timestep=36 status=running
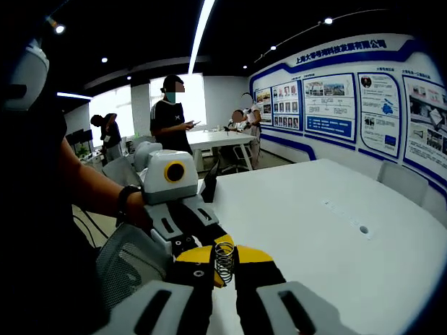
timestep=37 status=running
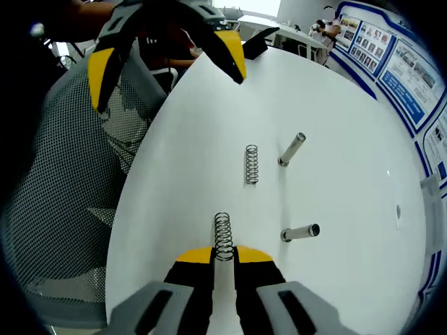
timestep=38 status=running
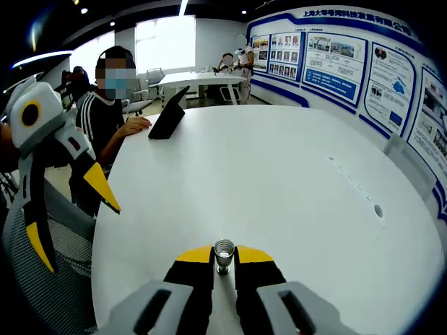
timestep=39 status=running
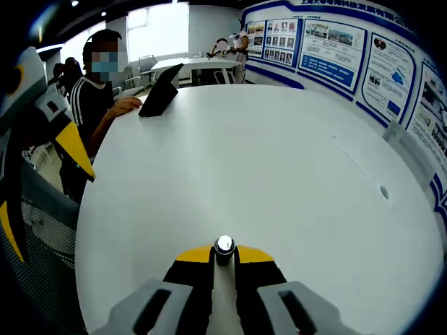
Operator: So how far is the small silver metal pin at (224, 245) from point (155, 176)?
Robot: 0.16 m.
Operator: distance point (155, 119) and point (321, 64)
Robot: 2.54 m.
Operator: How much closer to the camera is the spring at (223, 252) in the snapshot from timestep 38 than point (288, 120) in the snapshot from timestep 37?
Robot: 0.14 m.
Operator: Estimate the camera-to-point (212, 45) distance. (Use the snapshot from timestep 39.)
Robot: 3.33 m.
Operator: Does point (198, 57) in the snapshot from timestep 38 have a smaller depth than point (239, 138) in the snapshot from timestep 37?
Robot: No.
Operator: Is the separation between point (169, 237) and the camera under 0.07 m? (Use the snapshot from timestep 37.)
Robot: No.
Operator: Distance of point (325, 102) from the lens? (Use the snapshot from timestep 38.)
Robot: 1.84 m.
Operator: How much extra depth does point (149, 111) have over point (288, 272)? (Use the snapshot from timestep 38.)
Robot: 2.82 m.
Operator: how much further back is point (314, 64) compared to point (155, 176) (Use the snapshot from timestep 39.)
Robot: 1.48 m.
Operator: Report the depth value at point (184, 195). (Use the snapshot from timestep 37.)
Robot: 0.17 m.
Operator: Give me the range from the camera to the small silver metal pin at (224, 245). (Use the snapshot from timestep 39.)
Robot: 0.10 m.
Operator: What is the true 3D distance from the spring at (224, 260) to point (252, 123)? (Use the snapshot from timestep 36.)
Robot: 2.63 m.
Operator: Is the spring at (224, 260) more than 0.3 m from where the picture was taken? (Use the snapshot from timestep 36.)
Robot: No.
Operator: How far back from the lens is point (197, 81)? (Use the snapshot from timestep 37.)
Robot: 0.29 m.
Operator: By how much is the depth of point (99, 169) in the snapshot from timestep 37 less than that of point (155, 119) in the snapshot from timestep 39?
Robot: 0.17 m.
